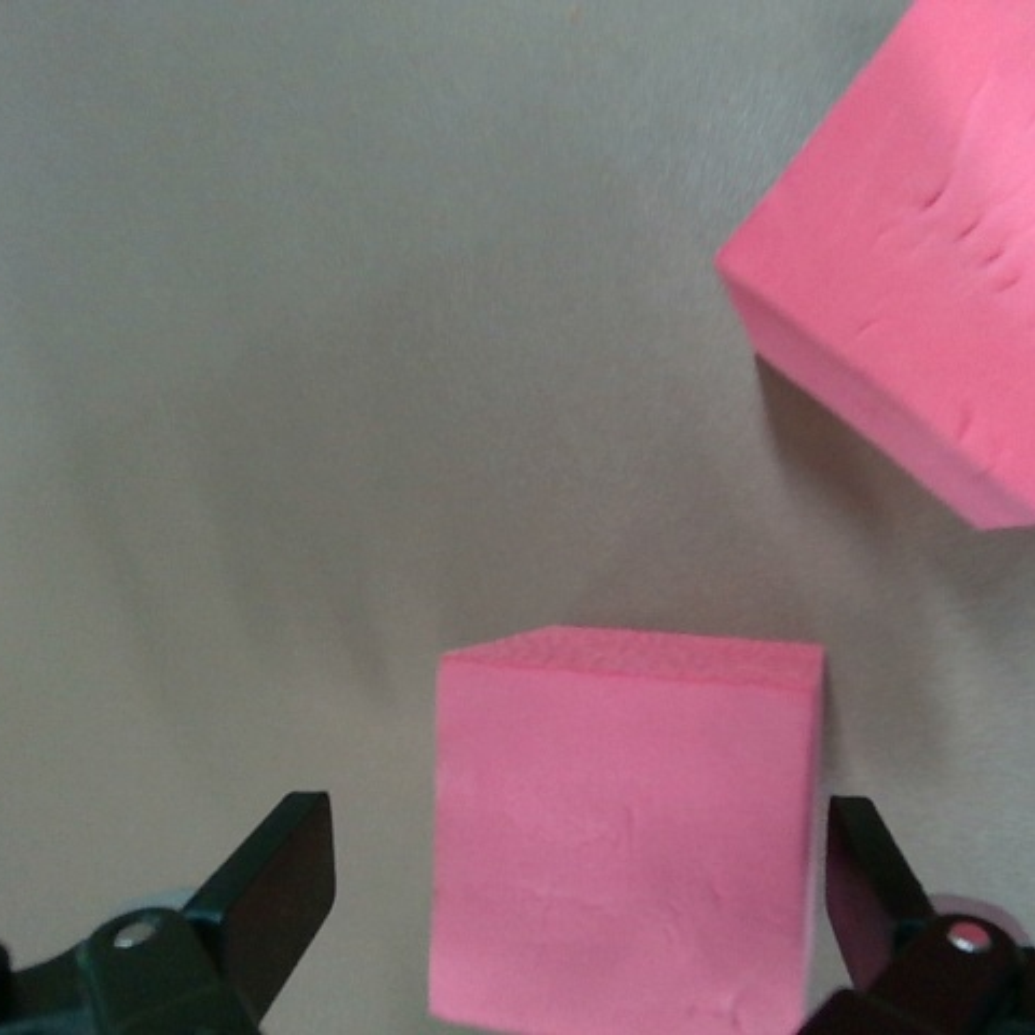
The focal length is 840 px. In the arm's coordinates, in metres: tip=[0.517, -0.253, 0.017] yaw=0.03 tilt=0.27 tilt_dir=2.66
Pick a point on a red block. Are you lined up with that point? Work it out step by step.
Red block: pixel (626, 854)
Spot straight below the gripper: (579, 842)
Offset right in the image ≈ 0.018 m
Offset up in the image ≈ 0.009 m
Image right, in the arm's axes = (cos(yaw), sin(yaw)) = (cos(0.03), sin(0.03)) = (1.000, 0.030)
Image up, in the arm's axes = (-sin(yaw), cos(yaw)) = (-0.030, 1.000)
Move = offset right * image right + offset up * image up = 0.018 * (1.000, 0.030) + 0.009 * (-0.030, 1.000) = (0.018, 0.010) m
New position = tip + move = (0.517, -0.253) + (0.018, 0.010) = (0.535, -0.243) m
Length of the move = sqrt(0.018^2 + 0.010^2) = 0.021 m
Lined up (within 0.02 m)? 0.021 >= 0.02, so no
